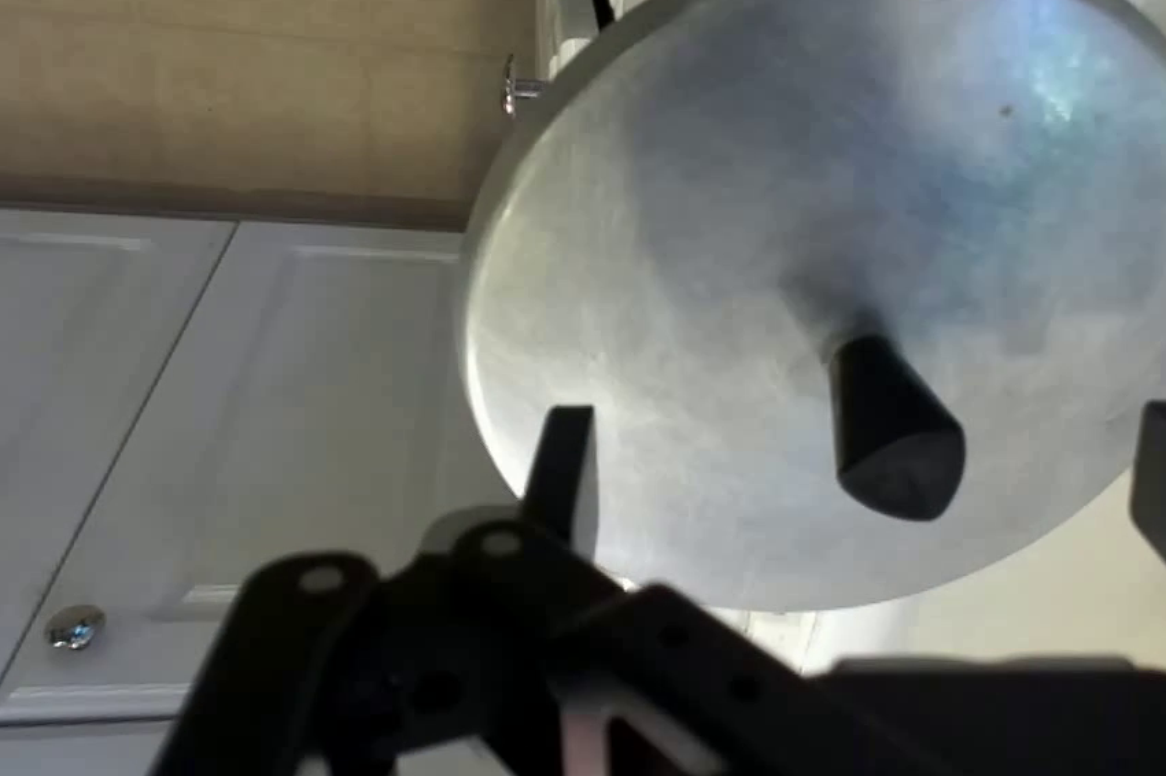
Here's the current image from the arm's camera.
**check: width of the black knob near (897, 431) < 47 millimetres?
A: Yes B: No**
A

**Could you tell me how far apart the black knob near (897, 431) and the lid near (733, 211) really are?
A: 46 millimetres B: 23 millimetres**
A

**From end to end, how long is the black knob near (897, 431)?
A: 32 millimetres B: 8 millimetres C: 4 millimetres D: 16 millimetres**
A

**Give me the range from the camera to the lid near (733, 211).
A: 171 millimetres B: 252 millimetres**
A

